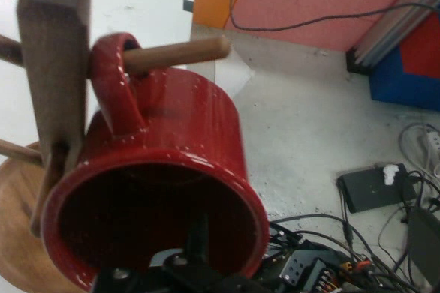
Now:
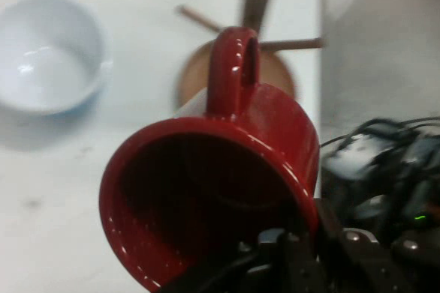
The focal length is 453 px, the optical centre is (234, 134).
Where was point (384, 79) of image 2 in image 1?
[269, 169]
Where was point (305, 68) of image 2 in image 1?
hidden
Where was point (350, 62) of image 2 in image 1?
hidden
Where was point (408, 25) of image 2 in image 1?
[296, 115]
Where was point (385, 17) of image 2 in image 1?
[274, 105]
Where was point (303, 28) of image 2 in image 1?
hidden
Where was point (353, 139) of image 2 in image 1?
hidden
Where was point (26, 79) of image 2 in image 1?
out of view
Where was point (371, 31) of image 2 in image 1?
[259, 118]
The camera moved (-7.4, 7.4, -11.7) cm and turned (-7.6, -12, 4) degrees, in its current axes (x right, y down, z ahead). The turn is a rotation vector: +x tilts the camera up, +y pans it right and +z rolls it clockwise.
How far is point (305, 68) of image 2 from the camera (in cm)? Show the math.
Same point in image 1: hidden, so can't triangulate
Estimated depth ≈ 61.1 cm
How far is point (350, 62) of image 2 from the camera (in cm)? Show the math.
Same point in image 1: hidden, so can't triangulate
Estimated depth ≈ 128.2 cm
